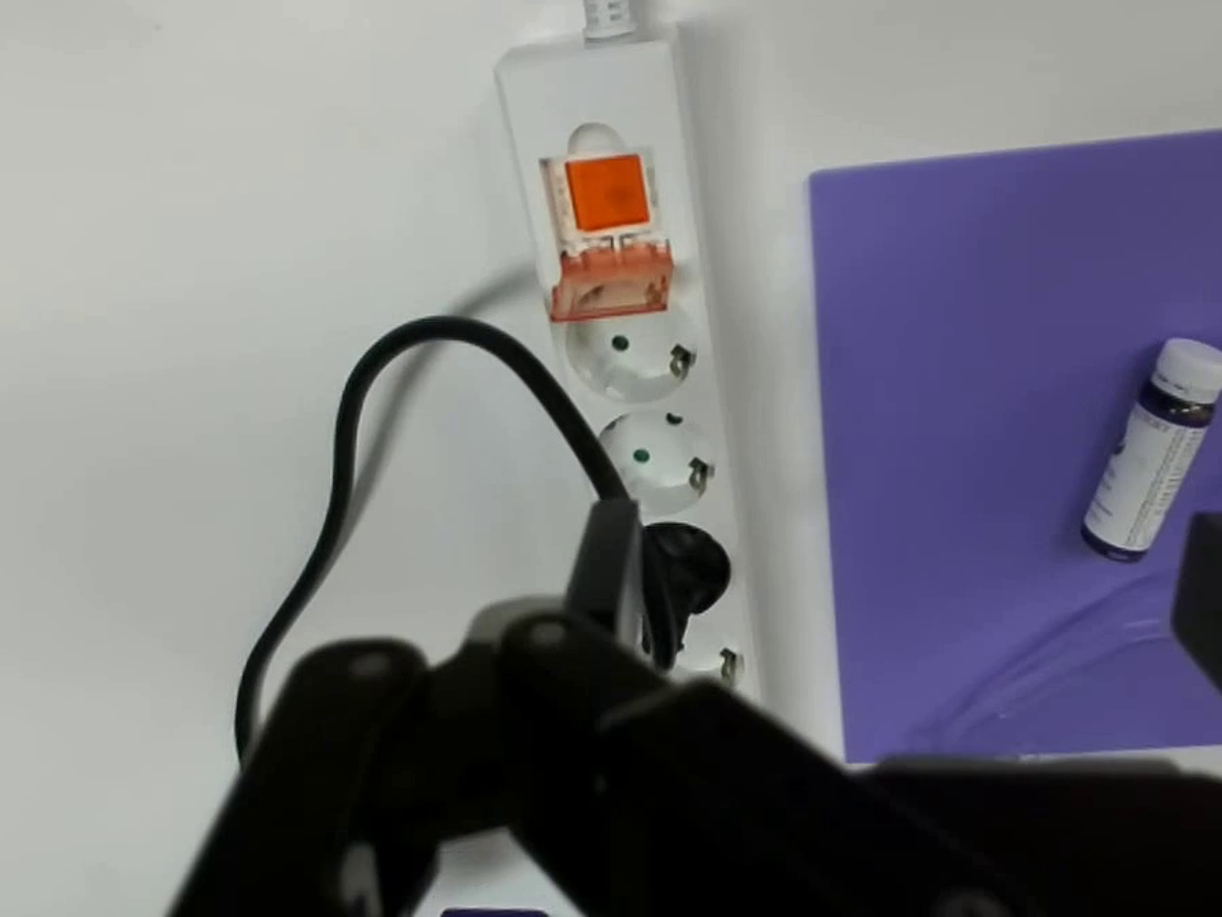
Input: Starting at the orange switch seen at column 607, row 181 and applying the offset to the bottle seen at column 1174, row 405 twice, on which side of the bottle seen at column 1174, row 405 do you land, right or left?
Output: right
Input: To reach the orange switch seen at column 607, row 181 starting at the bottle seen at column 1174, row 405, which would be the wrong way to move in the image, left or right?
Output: right
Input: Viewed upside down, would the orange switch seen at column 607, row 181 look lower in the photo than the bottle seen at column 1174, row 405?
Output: yes
